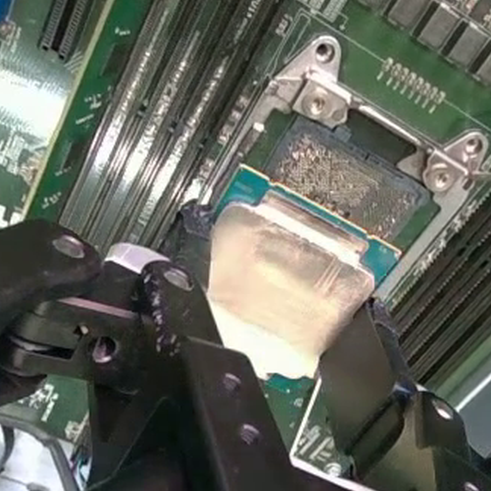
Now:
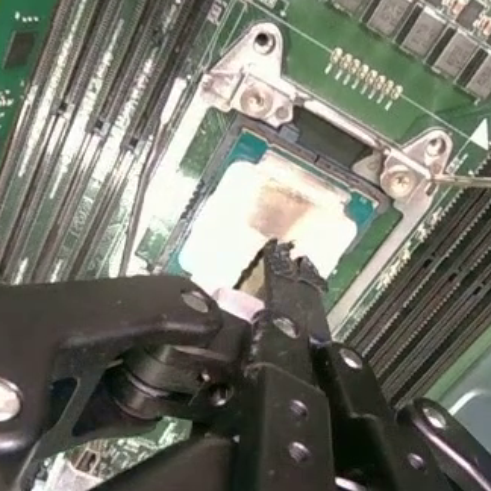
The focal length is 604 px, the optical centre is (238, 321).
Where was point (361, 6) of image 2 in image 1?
[412, 22]
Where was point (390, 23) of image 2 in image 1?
[438, 37]
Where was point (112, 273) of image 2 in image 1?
hidden
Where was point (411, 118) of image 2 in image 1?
[452, 121]
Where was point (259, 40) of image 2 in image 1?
[320, 50]
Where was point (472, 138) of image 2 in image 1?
out of view
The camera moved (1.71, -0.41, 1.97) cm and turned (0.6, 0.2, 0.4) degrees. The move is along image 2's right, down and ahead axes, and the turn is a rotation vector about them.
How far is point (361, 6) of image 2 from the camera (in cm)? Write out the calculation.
Match in image 1: (412, 22)
Lens distortion: small
Corrected for the turn = (412, 22) rotated by (-0.6, -0.2, -0.4) degrees = (407, 29)
Shift in x = 407 − 361 = 46 px
Pixels from centre = 407 − 238 = 169 px
Depth = (focal length × move right − pixels from centre × move ahead) / shift = (604 × 1.71 − 169 × 1.97) / 46 = (1032.84 − 332.93) / 46 = 699.91 / 46 = 15.2 cm
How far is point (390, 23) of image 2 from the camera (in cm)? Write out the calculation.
Match in image 1: (438, 37)
Lens distortion: small
Corrected for the turn = (438, 37) rotated by (-0.6, -0.2, -0.4) degrees = (433, 44)
Shift in x = 433 − 390 = 43 px
Pixels from centre = 433 − 238 = 195 px
Depth = (focal length × move right − pixels from centre × move ahead) / shift = (604 × 1.71 − 195 × 1.97) / 43 = (1032.84 − 384.15) / 43 = 648.69 / 43 = 15.1 cm
